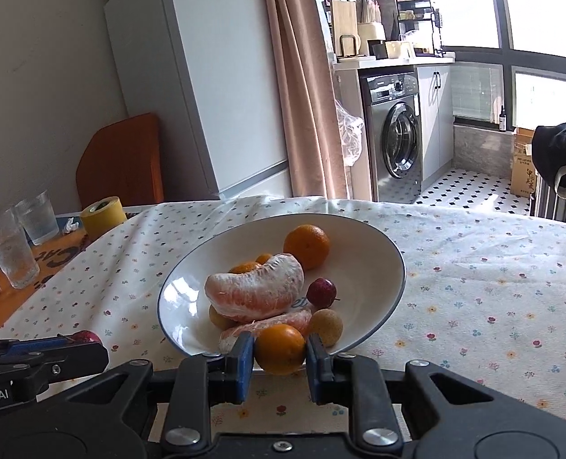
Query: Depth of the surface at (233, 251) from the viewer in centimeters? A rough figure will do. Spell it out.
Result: thirty-four centimetres
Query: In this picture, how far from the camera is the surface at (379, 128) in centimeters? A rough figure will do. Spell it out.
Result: one hundred sixty centimetres
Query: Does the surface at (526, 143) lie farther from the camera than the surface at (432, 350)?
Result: yes
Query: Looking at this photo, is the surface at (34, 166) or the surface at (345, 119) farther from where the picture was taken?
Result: the surface at (345, 119)
